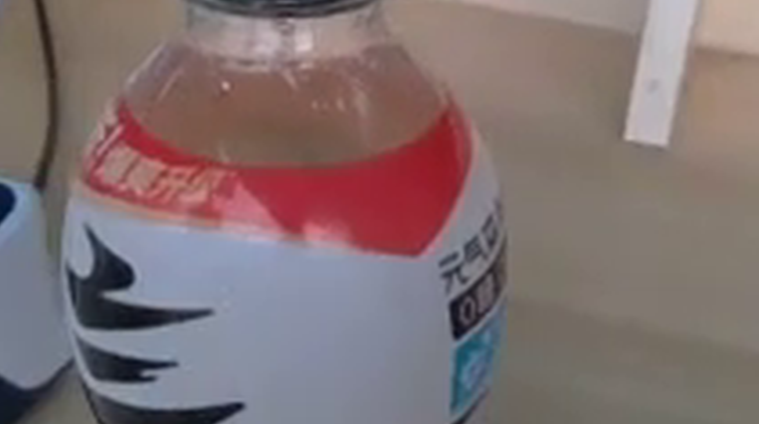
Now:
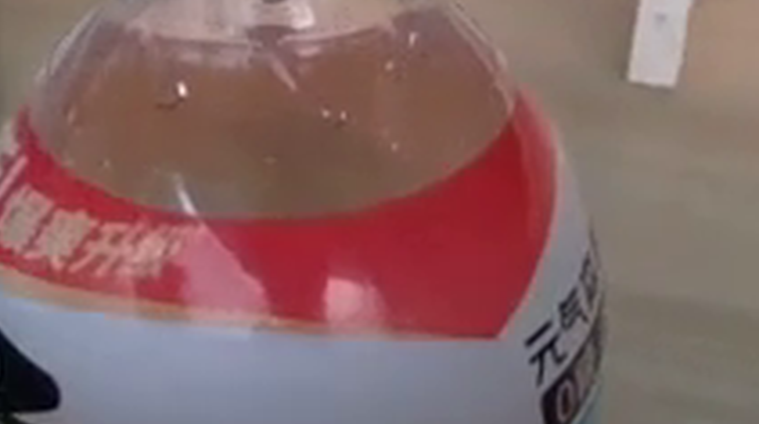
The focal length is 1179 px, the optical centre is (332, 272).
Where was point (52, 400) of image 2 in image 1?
[128, 281]
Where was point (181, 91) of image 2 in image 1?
[225, 87]
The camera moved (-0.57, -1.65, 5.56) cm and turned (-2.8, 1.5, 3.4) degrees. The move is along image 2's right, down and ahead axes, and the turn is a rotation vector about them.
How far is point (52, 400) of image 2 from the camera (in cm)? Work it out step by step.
Same point in image 1: (128, 281)
Lens distortion: small
With the camera's turn undone = (128, 281) rotated by (2.8, -1.5, -3.4) degrees = (95, 236)
Shift in y = 236 − 400 = -164 px
Pixels from centre = 236 − 272 = -36 px
Depth = (focal length × move down − pixels from centre × move ahead) / shift = (1179 × (-1.65) − (-36) × 5.56) / (-164) = (-1945.35 − (-200.16)) / (-164) = -1745.19 / (-164) = 10.6 cm
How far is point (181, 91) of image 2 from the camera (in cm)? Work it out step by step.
Same point in image 1: (225, 87)
Lens distortion: small
With the camera's turn undone = (225, 87) rotated by (2.8, -1.5, -3.4) degrees = (180, 35)
Shift in y = 35 − 91 = -56 px
Pixels from centre = 35 − 272 = -237 px
Depth = (focal length × move down − pixels from centre × move ahead) / shift = (1179 × (-1.65) − (-237) × 5.56) / (-56) = (-1945.35 − (-1317.72)) / (-56) = -627.63 / (-56) = 11.2 cm
